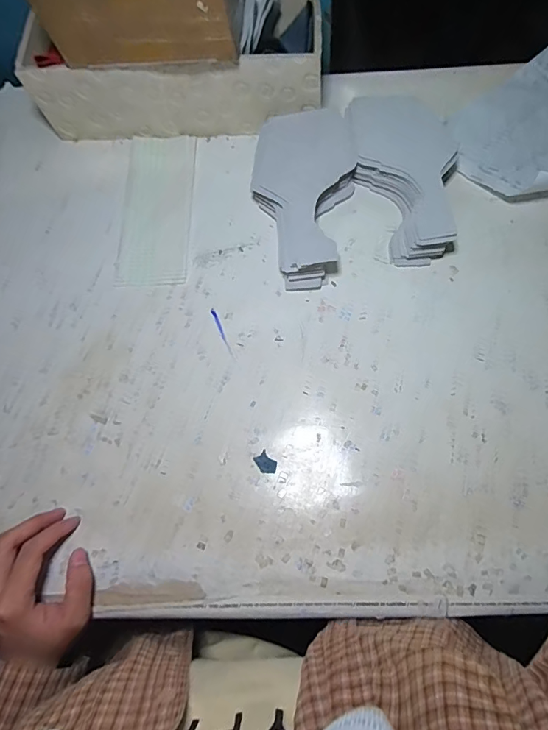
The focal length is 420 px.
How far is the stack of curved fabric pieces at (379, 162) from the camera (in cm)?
46.2
